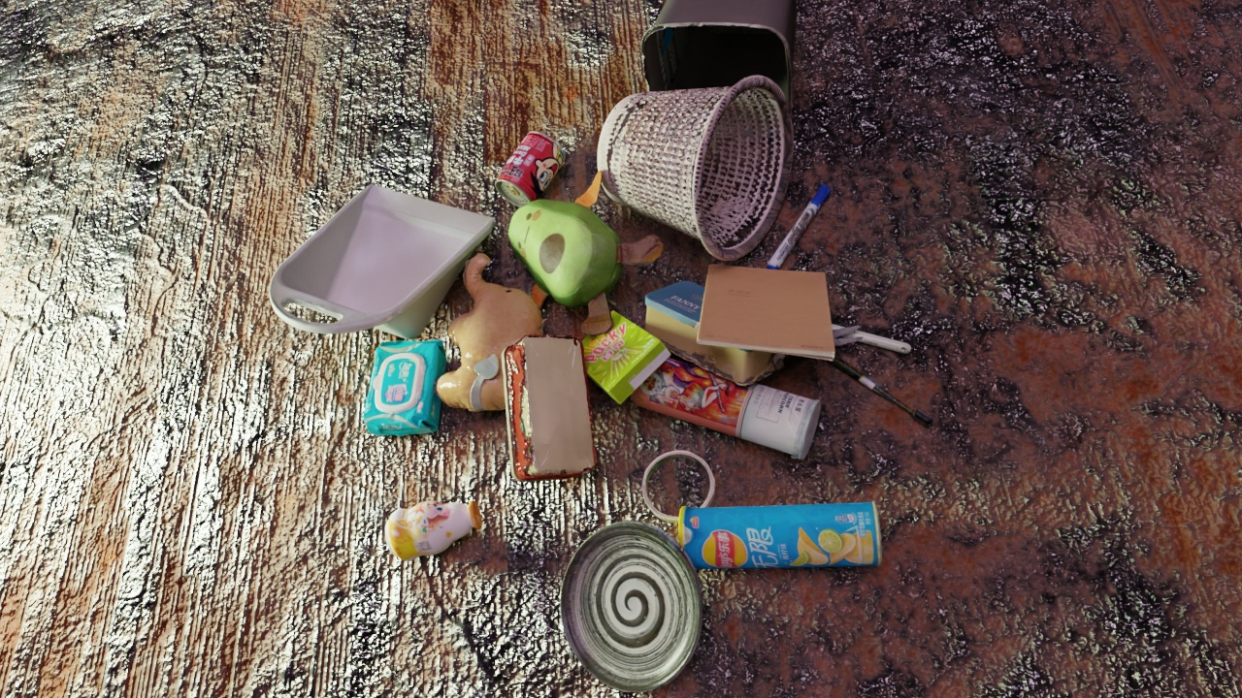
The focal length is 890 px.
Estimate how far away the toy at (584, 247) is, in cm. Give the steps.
Edges: (507, 232), (662, 251)
True span parallel to the image plane ≈ 20.4 cm
Span in the image = √((662 - 507)² + (251 - 232)²) = 156 px
Depth = focal length · true span / span in the image = 890 · 20.4 / 156 = 116.4 cm
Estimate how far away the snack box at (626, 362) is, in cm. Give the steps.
Edges: (645, 329), (594, 381)
True span parallel to the image plane ≈ 8.8 cm
Span in the image = √((645 - 594)² + (381 - 329)²) = 73 px
Depth = focal length · true span / span in the image = 890 · 8.8 / 73 = 107.3 cm
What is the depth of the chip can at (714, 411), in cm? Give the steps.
Edges: (645, 381), (814, 434)
True span parallel to the image plane ≈ 21.0 cm
Span in the image = √((814 - 645)² + (434 - 381)²) = 177 px
Depth = focal length · true span / span in the image = 890 · 21.0 / 177 = 105.6 cm
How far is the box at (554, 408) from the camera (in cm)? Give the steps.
Edges: (538, 336), (555, 478)
True span parallel to the image plane ≈ 16.9 cm
Span in the image = √((555 - 538)² + (478 - 336)²) = 143 px
Depth = focal length · true span / span in the image = 890 · 16.9 / 143 = 105.2 cm
